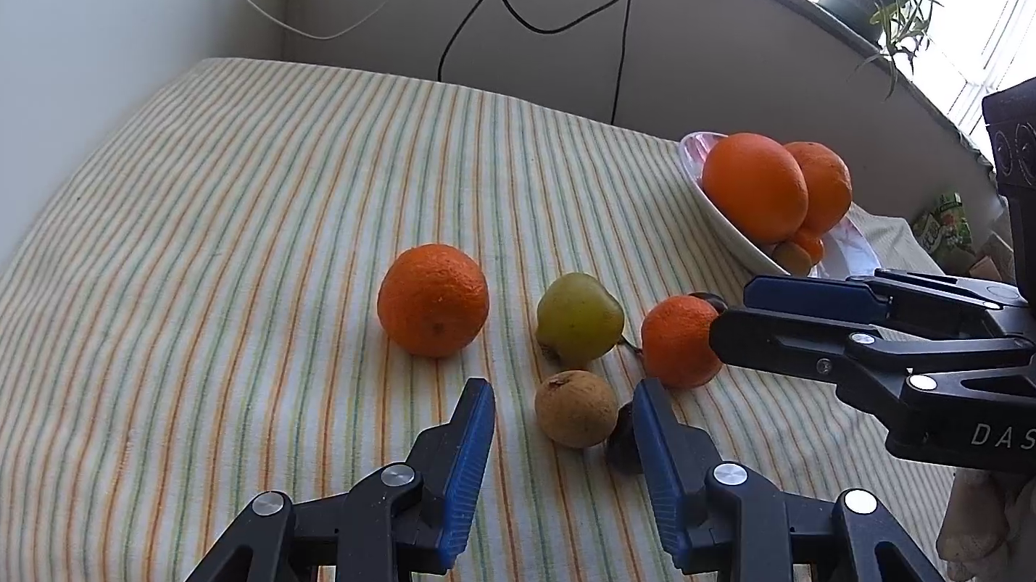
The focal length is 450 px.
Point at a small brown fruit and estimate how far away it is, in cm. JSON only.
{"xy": [574, 404], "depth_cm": 13.3}
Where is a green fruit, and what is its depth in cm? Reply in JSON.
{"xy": [578, 315], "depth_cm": 15.8}
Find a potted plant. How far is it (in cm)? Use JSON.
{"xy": [897, 1], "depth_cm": 37.6}
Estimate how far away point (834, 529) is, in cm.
6.1
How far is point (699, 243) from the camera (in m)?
0.264
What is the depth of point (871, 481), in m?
0.168
